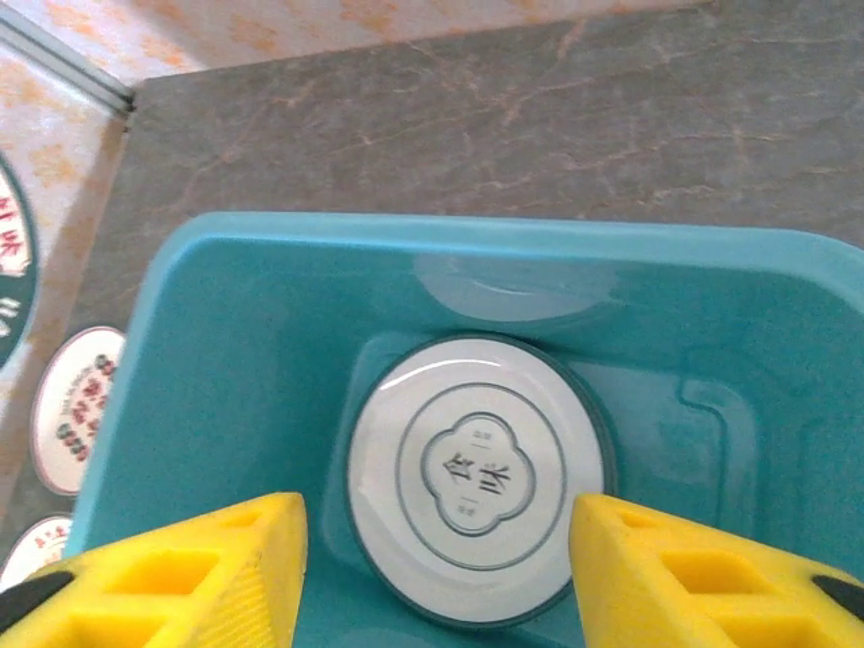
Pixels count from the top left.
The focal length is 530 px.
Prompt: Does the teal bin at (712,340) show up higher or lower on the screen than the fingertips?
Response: higher

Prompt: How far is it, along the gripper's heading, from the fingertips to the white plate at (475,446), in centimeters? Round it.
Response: approx. 21 cm

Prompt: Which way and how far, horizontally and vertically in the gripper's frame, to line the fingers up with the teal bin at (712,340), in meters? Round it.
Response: right: 0.13 m, down: 0.04 m

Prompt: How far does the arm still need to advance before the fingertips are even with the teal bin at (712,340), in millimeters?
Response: approx. 148 mm

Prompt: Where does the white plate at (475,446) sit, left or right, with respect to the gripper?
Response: right

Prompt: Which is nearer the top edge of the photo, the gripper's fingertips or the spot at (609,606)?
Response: the gripper's fingertips

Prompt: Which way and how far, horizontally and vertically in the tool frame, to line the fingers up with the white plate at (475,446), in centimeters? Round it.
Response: right: 2 cm, down: 15 cm

